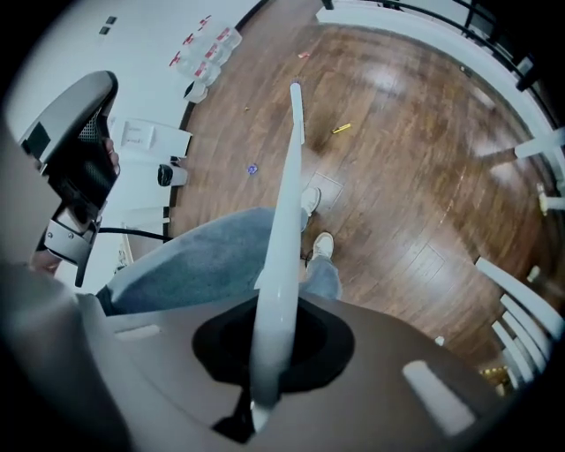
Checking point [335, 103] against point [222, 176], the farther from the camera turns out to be point [222, 176].
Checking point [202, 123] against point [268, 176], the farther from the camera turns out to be point [202, 123].
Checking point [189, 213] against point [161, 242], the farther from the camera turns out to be point [161, 242].
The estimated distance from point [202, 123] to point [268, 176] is 1116 mm.
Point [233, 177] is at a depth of 958 mm.
